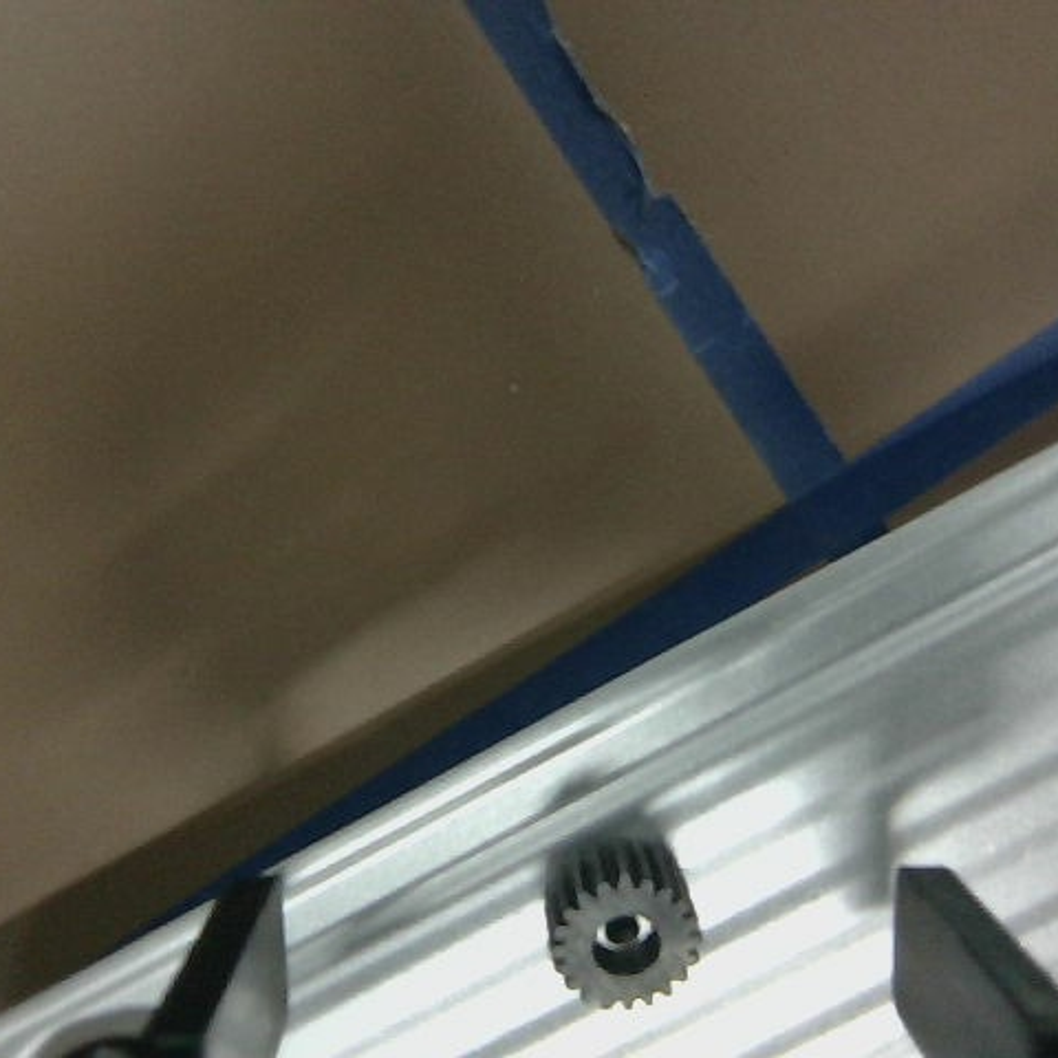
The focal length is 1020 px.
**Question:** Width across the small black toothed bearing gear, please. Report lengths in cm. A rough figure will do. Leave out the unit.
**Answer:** 2

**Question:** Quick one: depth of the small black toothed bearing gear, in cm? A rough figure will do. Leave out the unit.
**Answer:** 15

